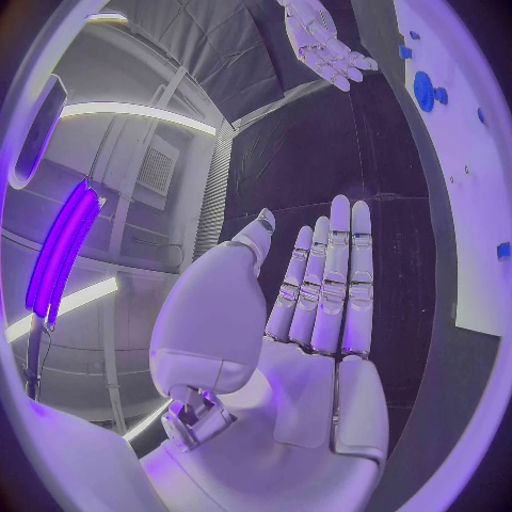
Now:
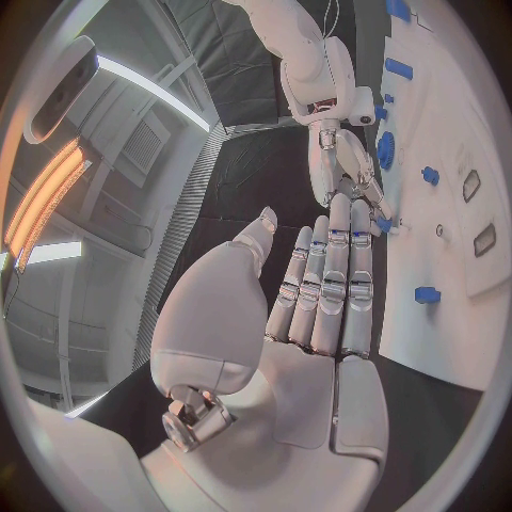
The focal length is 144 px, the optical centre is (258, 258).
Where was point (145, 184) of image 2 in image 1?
[166, 204]
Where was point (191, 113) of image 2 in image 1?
[194, 123]
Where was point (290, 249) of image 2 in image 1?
hidden
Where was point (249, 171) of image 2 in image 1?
[266, 158]
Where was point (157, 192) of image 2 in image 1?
[179, 209]
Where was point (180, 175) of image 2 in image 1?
[198, 185]
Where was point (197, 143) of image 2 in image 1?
[207, 149]
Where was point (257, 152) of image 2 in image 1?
[270, 135]
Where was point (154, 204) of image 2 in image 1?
[178, 221]
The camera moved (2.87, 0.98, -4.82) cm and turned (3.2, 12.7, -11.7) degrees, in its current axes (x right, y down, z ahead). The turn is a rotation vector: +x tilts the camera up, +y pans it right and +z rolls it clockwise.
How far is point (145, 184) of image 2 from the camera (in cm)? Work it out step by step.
Same point in image 1: (166, 204)
Lens distortion: too large to triangulate
Estimated depth ≈ 158.5 cm
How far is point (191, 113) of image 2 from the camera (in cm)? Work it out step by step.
Same point in image 1: (194, 123)
Lens distortion: too large to triangulate
Estimated depth ≈ 133.4 cm
